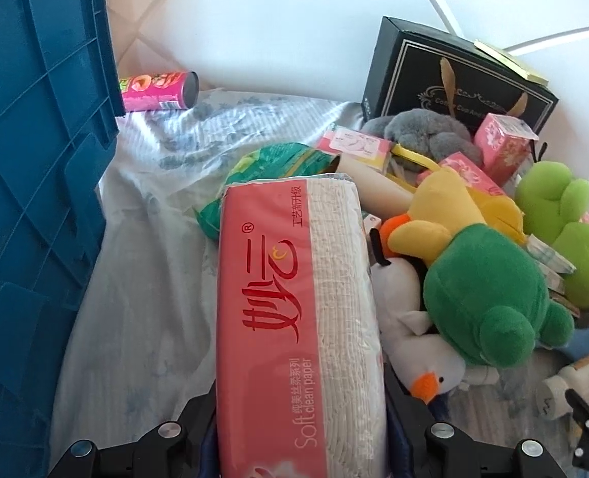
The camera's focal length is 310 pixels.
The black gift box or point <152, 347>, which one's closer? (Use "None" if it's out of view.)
point <152, 347>
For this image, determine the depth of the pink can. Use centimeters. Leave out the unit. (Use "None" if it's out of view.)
43.6
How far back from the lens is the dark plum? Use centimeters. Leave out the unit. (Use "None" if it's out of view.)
None
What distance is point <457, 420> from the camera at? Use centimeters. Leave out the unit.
21.8
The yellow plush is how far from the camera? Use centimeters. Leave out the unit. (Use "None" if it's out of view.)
24.5
